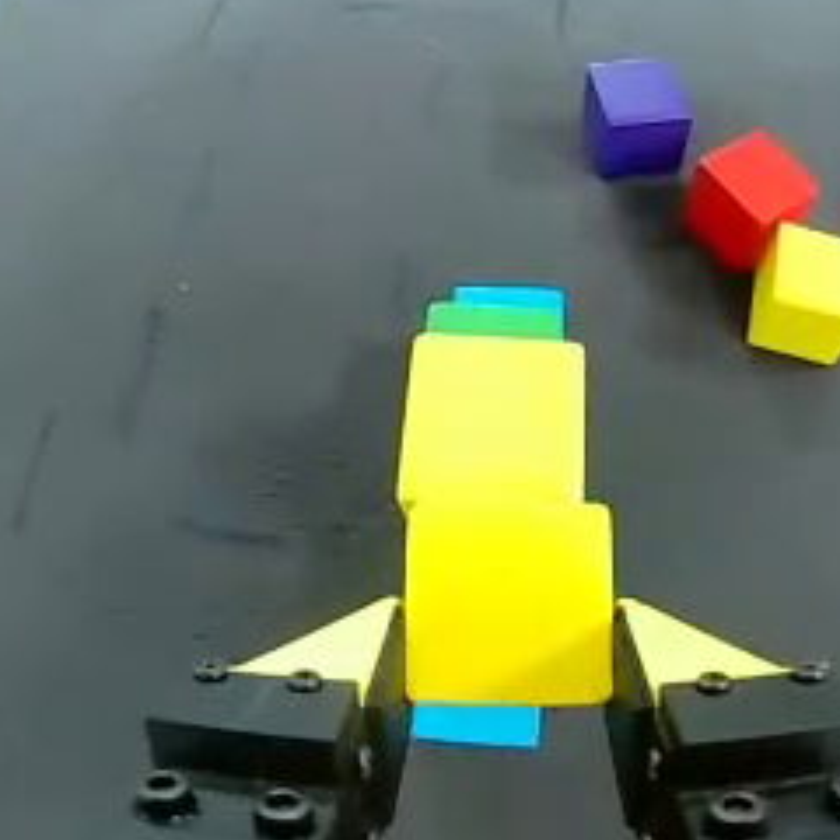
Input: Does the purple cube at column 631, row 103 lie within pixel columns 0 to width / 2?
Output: no
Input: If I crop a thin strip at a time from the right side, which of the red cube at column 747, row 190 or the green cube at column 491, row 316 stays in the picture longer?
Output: the green cube
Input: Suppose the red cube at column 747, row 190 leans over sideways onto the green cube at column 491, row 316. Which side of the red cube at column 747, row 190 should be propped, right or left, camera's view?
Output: left
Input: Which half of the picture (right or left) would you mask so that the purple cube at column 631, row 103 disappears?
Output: right
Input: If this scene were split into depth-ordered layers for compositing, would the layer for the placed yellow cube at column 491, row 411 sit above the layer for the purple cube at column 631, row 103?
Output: yes
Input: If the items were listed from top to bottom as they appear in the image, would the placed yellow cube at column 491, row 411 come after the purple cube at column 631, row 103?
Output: yes
